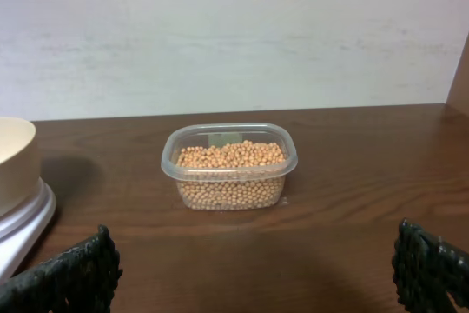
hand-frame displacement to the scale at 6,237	Left 25 cm / down 12 cm / forward 15 cm
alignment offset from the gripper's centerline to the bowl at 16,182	Left 23 cm / down 7 cm
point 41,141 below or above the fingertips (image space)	Above
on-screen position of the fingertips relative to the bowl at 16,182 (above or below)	Below
